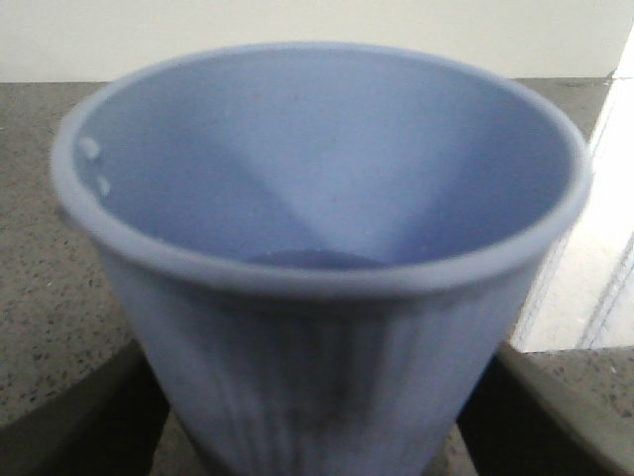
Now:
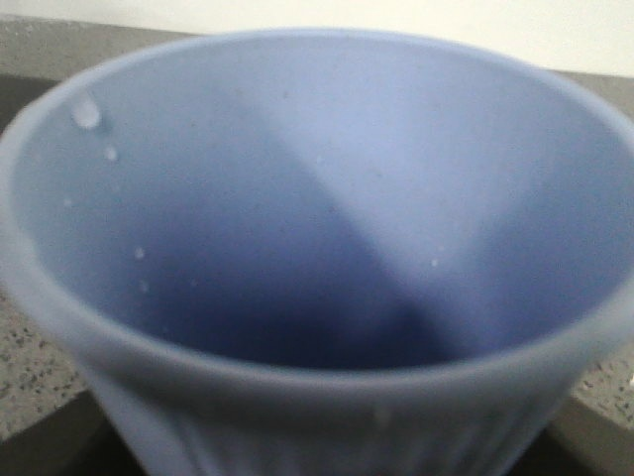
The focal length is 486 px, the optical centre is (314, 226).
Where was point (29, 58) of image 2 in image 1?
out of view
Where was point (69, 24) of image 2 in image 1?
out of view
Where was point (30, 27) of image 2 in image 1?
out of view
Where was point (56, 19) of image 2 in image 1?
out of view
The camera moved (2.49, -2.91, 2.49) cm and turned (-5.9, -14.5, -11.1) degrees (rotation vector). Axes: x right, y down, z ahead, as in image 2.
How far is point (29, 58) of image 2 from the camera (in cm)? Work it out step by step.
Same point in image 1: out of view, so can't triangulate
Depth by eye ≈ 33.0 cm
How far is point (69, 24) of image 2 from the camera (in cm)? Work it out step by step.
Same point in image 1: out of view, so can't triangulate
Depth by eye ≈ 37.2 cm
